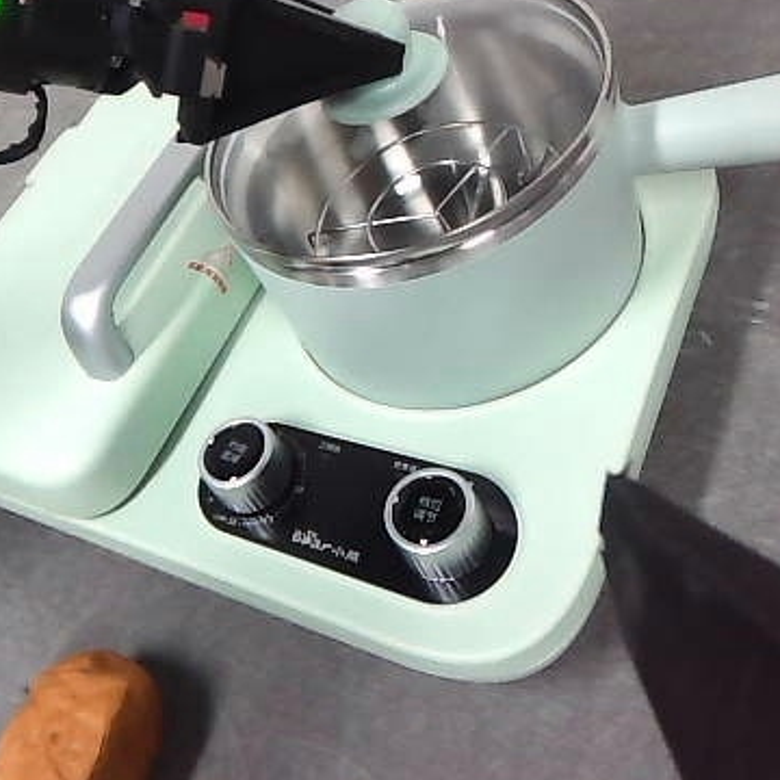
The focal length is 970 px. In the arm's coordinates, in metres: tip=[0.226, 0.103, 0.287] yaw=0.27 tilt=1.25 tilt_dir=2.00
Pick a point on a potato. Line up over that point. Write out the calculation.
Potato: at (76, 729)
Spot straight below the gripper: below the picture
Offset right in the picture ≈ -0.180 m
Offset up in the picture ≈ 0.087 m
Picture right, in the arm's axes = (cos(yaw), sin(yaw)) = (cos(0.27), sin(0.27)) = (0.964, 0.267)
Picture up, in the arm's axes = (-sin(yaw), cos(yaw)) = (-0.267, 0.964)
Move = offset right * picture right + offset up * picture up = -0.180 * (0.964, 0.267) + 0.087 * (-0.267, 0.964) = (-0.197, 0.036) m
New position = tip + move = (0.226, 0.103) + (-0.197, 0.036) = (0.029, 0.139) m
Distance to move = sqrt((-0.197)^2 + 0.036^2) = 0.200 m
Already lined up (within 0.02 m)? 0.200 >= 0.02, so no
